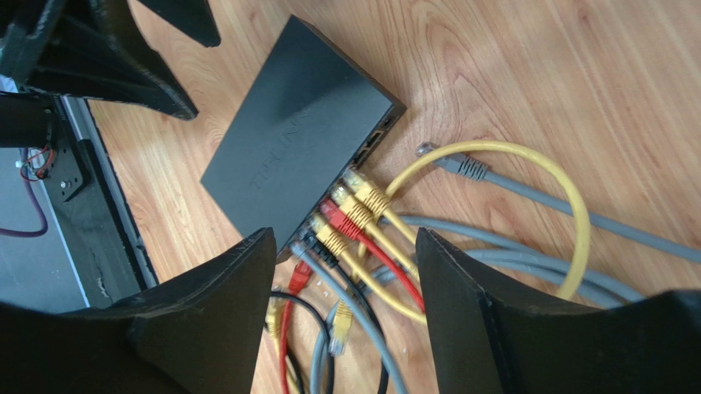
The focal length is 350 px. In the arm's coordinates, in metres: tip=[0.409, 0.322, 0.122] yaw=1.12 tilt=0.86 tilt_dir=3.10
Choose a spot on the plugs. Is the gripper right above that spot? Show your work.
Plugs: pixel (362, 197)
Going straight down, the gripper lands at: (411, 205)
Error right in the image ≈ -0.028 m
Error up in the image ≈ 0.007 m
Image right, in the arm's axes = (cos(yaw), sin(yaw)) = (cos(1.12), sin(1.12)) = (0.436, 0.900)
Image up, in the arm's axes = (-sin(yaw), cos(yaw)) = (-0.900, 0.436)
Move = error right × image right + error up × image up = -0.028 × (0.436, 0.900) + 0.007 × (-0.900, 0.436) = (-0.019, -0.022) m
Goal = tip + move = (0.409, 0.322) + (-0.019, -0.022) = (0.390, 0.300) m
Length of the move = √((-0.019)² + (-0.022)²) = 0.029 m
Lined up (within 0.02 m)? 0.029 ≥ 0.02, so no
